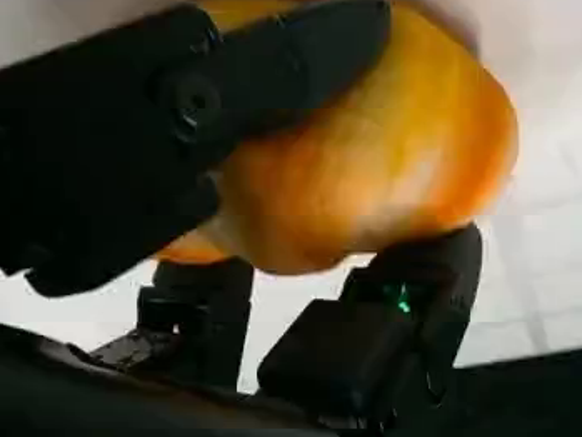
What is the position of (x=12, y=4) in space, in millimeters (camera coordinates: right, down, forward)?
(-57, -44, 146)

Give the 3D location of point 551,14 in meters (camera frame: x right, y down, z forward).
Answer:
(0.061, -0.048, 0.151)

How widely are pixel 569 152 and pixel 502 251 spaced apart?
0.09m

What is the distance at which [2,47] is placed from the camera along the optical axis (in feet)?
0.52

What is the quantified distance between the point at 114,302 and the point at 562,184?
0.22 m

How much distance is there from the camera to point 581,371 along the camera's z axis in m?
0.69

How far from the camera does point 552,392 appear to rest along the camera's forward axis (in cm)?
68.9

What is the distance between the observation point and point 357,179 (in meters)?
0.11

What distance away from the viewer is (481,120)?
0.13 meters

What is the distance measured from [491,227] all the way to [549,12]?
0.412 feet

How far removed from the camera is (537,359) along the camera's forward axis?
71.0cm

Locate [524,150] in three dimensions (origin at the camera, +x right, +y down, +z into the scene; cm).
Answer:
(7.5, -2.2, 20.8)

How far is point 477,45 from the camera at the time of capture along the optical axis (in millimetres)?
161

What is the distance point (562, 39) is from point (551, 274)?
188 millimetres

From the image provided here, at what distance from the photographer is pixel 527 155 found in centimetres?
21.1

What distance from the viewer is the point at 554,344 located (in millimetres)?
462
